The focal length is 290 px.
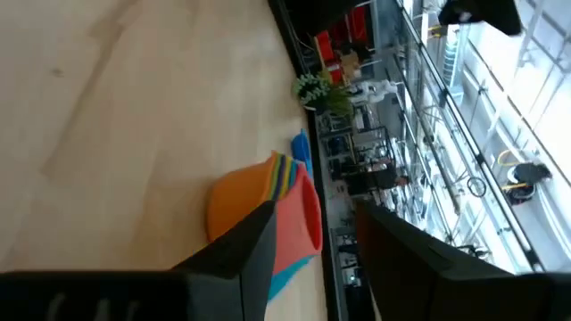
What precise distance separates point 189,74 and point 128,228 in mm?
132

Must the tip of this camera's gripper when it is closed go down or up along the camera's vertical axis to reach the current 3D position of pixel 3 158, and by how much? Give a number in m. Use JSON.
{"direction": "up", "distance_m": 0.020}

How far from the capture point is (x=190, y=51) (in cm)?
23.2

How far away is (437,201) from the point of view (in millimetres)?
4412

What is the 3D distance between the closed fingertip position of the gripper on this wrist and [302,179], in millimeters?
88

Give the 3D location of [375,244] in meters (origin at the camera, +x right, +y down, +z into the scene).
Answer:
(0.026, 0.025, 0.086)

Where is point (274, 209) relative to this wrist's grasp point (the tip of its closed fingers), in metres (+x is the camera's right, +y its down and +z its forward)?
(-0.015, -0.003, -0.012)

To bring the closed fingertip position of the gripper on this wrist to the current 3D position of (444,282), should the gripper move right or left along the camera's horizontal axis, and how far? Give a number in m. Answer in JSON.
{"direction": "right", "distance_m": 0.020}

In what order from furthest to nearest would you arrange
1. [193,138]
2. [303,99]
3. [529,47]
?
[529,47]
[303,99]
[193,138]

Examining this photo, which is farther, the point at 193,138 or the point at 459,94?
the point at 459,94

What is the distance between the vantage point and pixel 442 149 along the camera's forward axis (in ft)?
14.576

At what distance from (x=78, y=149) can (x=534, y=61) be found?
4.398 m

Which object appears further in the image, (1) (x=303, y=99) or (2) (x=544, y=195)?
(2) (x=544, y=195)

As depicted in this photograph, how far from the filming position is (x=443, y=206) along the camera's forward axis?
14.349 feet

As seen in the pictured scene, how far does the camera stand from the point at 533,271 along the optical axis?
279.0 cm

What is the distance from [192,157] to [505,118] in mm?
4691

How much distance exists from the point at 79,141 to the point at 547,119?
4.398 m

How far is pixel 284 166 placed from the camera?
0.198 m

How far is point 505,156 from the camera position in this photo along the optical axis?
3.841 metres

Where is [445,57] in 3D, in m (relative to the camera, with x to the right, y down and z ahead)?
(2.471, -1.627, 4.451)

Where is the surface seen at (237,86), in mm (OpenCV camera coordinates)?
(-54, -83, 318)

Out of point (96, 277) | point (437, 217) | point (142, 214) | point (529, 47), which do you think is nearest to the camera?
point (96, 277)

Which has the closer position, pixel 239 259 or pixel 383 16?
pixel 239 259

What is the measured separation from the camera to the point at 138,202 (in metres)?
0.147

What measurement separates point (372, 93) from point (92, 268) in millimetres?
3812

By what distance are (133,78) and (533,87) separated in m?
4.401

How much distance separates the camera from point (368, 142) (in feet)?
14.224
